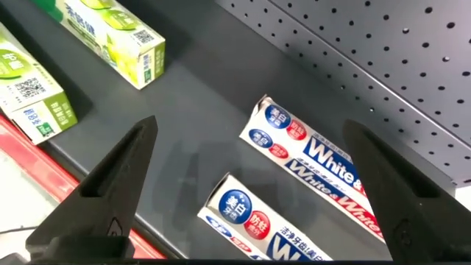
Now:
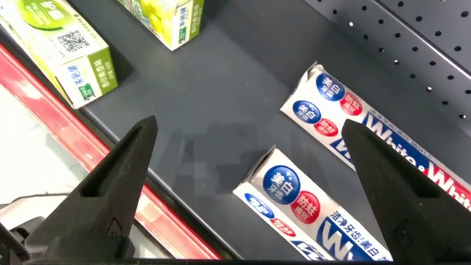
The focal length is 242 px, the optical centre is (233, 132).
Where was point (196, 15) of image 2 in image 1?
[159, 59]
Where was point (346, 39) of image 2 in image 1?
[299, 68]
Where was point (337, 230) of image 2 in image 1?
[286, 243]
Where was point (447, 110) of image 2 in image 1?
[388, 126]
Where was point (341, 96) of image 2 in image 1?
[287, 123]
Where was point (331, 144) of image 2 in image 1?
[285, 165]
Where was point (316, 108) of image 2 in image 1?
[268, 135]
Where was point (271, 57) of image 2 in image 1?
[230, 89]
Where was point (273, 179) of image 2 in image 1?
[227, 202]
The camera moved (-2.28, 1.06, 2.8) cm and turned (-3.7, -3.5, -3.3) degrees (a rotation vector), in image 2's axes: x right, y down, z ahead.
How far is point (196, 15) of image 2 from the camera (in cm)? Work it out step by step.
In image 1: (159, 59)
Lens distortion: small
Corrected for the turn = (159, 59) rotated by (3.7, 3.5, 3.3) degrees = (178, 39)
Shift in y = 39 - 15 = 24 px
Pixels from centre = 39 - 132 = -93 px
Depth = (focal length × move down - pixels from centre × move ahead) / shift = (242 × 1.06 - (-93) × 2.8) / 24 = (256.52 - (-260.4)) / 24 = 516.92 / 24 = 21.5 cm
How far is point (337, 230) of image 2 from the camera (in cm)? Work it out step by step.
In image 1: (286, 243)
Lens distortion: small
Corrected for the turn = (286, 243) rotated by (3.7, 3.5, 3.3) degrees = (294, 229)
Shift in x = 294 - 337 = -43 px
Pixels from centre = 294 - 233 = 61 px
Depth = (focal length × move right - pixels from centre × move ahead) / shift = (242 × (-2.28) - 61 × 2.8) / (-43) = (-551.76 - 170.8) / (-43) = -722.56 / (-43) = 16.8 cm
